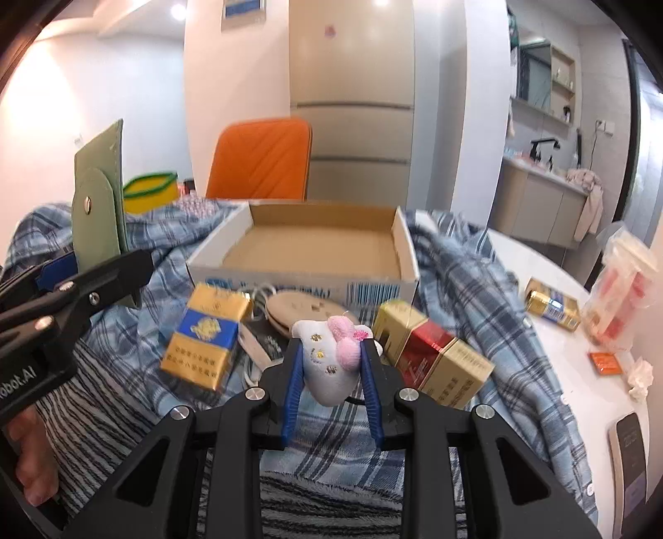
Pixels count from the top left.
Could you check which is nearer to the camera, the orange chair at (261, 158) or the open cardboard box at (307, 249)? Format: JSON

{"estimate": "open cardboard box"}

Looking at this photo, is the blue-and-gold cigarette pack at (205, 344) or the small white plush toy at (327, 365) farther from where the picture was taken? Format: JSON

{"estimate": "blue-and-gold cigarette pack"}

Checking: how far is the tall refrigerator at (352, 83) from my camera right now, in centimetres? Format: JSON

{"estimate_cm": 80.8}

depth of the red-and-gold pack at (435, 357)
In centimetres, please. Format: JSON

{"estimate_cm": 14.6}

